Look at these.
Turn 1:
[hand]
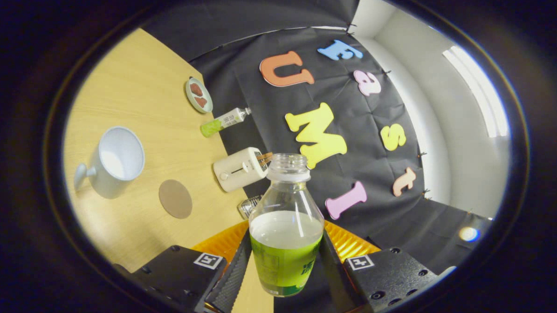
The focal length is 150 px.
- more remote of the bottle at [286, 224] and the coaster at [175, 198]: The coaster.
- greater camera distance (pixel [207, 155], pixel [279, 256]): Pixel [207, 155].
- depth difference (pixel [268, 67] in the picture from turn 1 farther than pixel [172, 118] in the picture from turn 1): 33.9 cm.
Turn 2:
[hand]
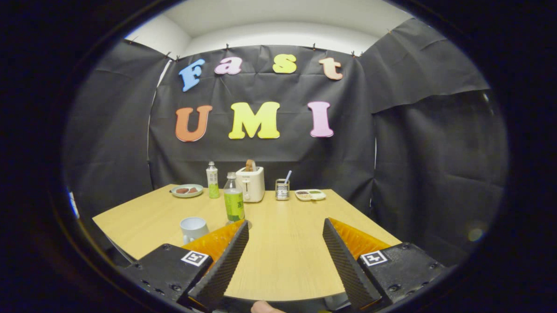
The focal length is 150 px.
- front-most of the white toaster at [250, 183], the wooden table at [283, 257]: The wooden table.
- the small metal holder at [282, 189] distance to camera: 78.2 cm.
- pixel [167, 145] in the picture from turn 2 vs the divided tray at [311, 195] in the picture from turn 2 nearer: The divided tray at [311, 195] in the picture from turn 2.
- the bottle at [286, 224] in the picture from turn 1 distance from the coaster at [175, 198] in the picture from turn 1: 33.7 cm.
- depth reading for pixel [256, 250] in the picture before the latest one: 9.8 cm.
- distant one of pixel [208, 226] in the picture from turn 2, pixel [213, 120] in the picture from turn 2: Pixel [213, 120] in the picture from turn 2.
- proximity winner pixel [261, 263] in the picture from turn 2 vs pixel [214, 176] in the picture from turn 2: Pixel [261, 263] in the picture from turn 2.
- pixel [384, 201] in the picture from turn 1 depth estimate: 82.4 cm.
